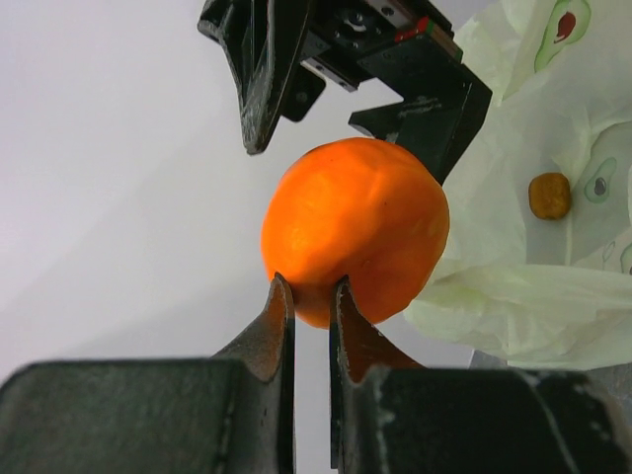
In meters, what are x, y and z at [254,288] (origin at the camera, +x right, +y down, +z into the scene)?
(-0.103, 0.077, 0.591)

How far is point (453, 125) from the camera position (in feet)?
0.640

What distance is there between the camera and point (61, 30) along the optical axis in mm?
368

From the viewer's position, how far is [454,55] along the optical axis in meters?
0.188

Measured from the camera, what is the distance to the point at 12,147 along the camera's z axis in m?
0.372

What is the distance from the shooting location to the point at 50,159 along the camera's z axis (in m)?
0.392

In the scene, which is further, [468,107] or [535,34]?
[535,34]

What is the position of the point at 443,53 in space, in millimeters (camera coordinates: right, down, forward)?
(58, -88, 183)

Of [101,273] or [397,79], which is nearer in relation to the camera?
[397,79]

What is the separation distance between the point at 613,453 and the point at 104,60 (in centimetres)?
48.7

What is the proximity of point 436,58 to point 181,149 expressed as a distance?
37.2 cm

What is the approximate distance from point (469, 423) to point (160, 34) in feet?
1.634

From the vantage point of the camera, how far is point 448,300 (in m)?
0.219

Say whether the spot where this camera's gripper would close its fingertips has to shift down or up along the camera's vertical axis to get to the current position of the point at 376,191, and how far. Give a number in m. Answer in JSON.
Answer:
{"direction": "up", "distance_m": 0.034}

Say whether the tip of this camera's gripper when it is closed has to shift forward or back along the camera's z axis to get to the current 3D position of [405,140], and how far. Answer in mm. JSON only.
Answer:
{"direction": "forward", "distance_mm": 70}

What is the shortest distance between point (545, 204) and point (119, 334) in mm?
585

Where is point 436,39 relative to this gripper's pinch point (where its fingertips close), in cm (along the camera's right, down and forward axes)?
(5.5, -11.2, 3.0)

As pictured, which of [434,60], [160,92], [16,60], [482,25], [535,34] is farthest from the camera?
[160,92]

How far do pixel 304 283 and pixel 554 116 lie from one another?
52.4cm

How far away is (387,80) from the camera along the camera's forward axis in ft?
0.717

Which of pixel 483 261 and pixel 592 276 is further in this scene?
pixel 483 261

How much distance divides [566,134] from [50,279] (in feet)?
2.180

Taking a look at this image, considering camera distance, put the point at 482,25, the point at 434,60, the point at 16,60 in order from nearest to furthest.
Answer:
1. the point at 434,60
2. the point at 482,25
3. the point at 16,60

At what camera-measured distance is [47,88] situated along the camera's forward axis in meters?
0.374

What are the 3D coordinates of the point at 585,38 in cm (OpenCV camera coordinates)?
(21.4, -16.2, 31.0)

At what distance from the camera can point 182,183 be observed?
0.492 m

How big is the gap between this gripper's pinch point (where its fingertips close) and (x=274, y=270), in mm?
18
